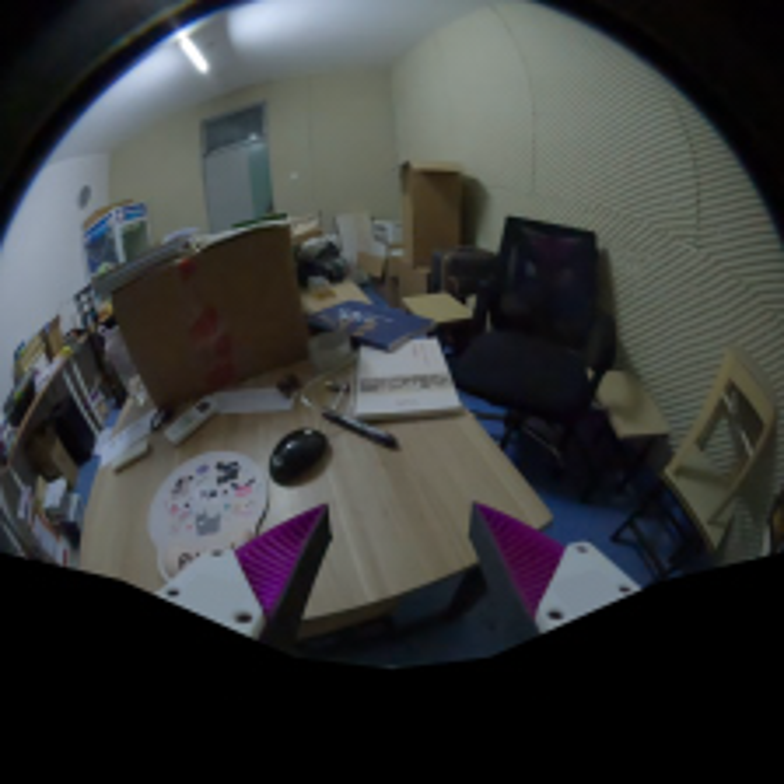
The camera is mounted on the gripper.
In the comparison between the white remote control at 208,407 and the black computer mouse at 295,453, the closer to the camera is the black computer mouse.
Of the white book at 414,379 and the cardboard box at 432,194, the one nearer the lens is the white book.
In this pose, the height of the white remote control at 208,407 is 18 mm.
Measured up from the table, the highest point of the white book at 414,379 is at 16 mm.
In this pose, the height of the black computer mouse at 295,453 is 31 mm.
